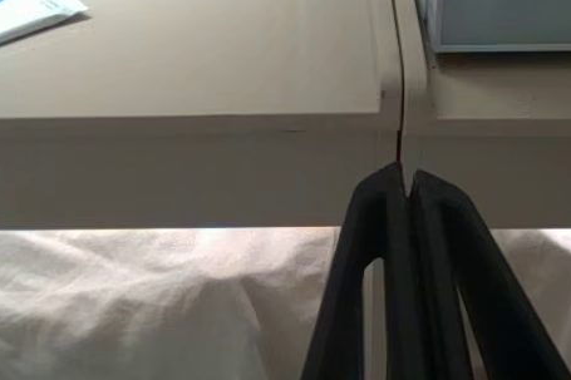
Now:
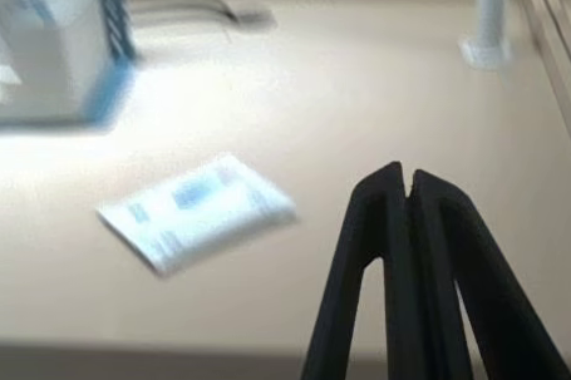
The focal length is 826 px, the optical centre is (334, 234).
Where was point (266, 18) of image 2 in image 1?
out of view
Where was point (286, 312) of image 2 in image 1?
[60, 88]
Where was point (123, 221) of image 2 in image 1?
out of view
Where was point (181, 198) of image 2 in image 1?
out of view
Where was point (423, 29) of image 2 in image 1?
out of view
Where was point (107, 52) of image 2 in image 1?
out of view
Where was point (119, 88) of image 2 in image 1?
out of view
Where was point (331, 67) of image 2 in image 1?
out of view
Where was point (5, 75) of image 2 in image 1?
out of view
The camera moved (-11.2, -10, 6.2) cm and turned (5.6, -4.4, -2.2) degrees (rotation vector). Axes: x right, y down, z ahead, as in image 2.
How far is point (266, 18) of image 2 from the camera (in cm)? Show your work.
In image 1: out of view, so can't triangulate
Estimated depth ~ 99.3 cm
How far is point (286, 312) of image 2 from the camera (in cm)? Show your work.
In image 1: (60, 88)
Lens distortion: small
Corrected for the turn = (60, 88) rotated by (-5.6, 4.4, 2.2) degrees = (136, 164)
Disparity in x = 136 - 286 = -150 px
Pixels from centre = 136 - 334 = -198 px
Depth = (focal length * move right - pixels from centre * move ahead) / disparity = (826 * (-11.2) - (-198) * 6.2) / (-150) = (-9251.2 - (-1227.6)) / (-150) = -8023.6 / (-150) = 53.5 cm
